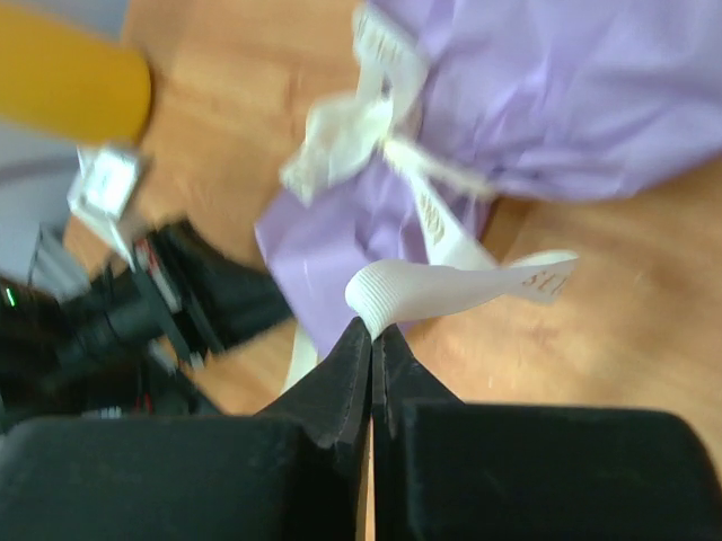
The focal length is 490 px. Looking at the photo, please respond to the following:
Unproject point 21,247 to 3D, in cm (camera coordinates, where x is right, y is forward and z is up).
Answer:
(-46.9, 67.6, 3.2)

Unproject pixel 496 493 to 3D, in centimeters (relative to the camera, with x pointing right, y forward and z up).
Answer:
(0.9, 3.0, -1.4)

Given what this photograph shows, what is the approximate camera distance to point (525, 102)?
247 mm

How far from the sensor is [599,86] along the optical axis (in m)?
0.207

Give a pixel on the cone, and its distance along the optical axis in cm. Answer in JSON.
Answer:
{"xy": [622, 90], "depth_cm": 20.3}

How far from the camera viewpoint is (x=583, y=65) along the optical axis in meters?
0.210

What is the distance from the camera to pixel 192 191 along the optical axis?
19.32 inches

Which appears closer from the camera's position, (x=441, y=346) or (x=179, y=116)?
(x=441, y=346)

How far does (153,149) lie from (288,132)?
204 mm

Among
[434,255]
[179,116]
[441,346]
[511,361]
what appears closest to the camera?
[434,255]

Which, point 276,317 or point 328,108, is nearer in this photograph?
point 328,108

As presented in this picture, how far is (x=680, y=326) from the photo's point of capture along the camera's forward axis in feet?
0.800

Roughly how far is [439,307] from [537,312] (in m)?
0.158

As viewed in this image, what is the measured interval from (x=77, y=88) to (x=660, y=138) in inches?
19.90

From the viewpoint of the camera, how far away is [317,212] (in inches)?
12.12

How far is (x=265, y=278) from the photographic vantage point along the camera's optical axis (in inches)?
13.75

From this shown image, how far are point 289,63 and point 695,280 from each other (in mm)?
347

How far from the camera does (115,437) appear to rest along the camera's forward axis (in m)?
0.033
